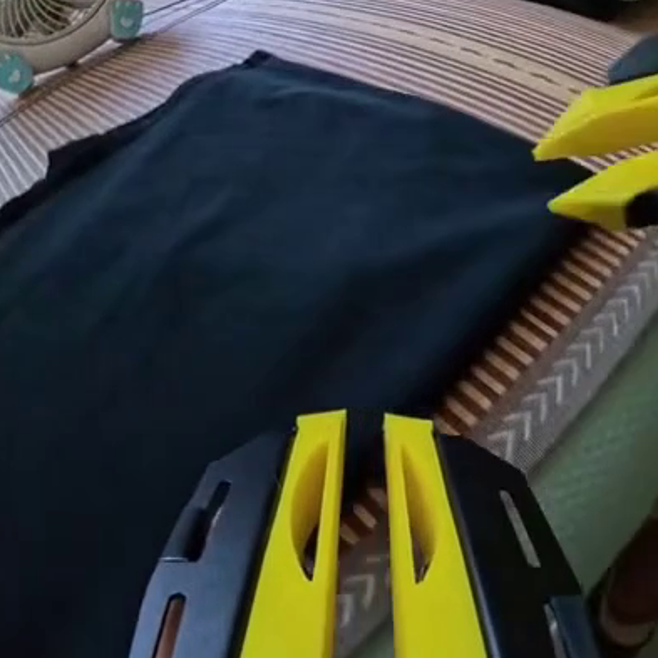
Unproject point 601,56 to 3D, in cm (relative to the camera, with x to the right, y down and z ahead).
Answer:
(31.2, -33.8, 46.4)

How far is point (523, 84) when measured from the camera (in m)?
0.43

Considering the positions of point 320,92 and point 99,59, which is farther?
point 99,59

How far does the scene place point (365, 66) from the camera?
0.49 m

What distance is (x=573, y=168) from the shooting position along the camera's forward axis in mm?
324

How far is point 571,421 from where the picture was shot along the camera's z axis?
0.25 m

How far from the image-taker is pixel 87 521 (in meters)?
0.24

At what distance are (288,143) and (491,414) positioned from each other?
0.28 metres

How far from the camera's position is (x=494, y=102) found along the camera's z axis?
0.41m

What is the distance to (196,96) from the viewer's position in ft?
1.55

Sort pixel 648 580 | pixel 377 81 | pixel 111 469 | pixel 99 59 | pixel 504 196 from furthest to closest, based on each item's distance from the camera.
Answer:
pixel 99 59 → pixel 648 580 → pixel 377 81 → pixel 504 196 → pixel 111 469

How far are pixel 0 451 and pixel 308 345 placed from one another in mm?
223

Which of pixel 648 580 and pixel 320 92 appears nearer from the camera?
pixel 320 92

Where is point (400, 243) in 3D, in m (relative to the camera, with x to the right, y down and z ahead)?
(0.047, -0.058, 0.313)

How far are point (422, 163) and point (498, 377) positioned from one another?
0.18m

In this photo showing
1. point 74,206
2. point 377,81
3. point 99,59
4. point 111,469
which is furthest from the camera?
point 99,59

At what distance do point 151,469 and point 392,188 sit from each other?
0.832 feet

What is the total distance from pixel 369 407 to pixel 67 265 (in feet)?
0.91

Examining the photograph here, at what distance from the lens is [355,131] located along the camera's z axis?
392 millimetres

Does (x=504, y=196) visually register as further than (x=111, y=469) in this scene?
Yes

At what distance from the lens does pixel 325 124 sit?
406 mm

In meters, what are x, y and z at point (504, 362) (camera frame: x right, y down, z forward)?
(0.106, 0.018, 0.273)

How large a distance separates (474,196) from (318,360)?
0.17m
